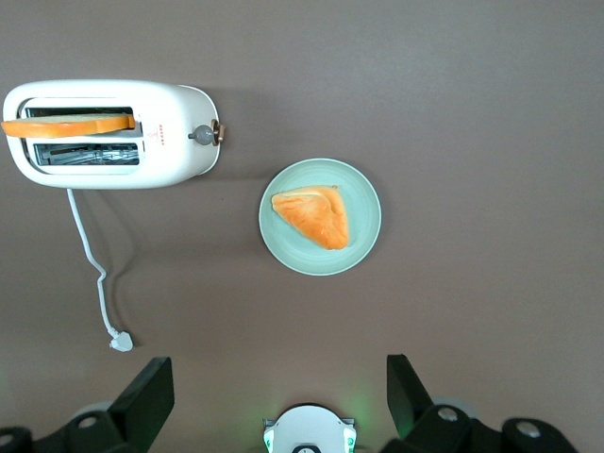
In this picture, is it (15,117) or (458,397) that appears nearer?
(15,117)

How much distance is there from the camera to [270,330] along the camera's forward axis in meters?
0.682

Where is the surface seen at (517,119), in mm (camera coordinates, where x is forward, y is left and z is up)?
(561, -329, 168)

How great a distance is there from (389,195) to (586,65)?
344 millimetres

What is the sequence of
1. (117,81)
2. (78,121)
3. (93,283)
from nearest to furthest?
1. (78,121)
2. (117,81)
3. (93,283)

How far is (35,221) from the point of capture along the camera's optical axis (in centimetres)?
63.4

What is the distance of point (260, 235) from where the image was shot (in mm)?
629

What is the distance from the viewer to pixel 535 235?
61.3cm

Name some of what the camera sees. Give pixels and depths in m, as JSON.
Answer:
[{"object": "toaster button", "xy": [199, 133], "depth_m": 0.444}]

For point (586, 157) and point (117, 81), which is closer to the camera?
point (117, 81)

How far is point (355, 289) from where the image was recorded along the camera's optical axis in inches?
25.68

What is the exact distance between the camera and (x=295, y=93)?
561 mm

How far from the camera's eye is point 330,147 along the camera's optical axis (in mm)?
582

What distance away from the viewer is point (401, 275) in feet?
2.104

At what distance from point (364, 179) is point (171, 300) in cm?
41.3

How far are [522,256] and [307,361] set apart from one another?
43.4cm

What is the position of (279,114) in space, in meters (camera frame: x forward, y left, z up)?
(0.570, 0.041, 0.177)

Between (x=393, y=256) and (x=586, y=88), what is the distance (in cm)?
38.8
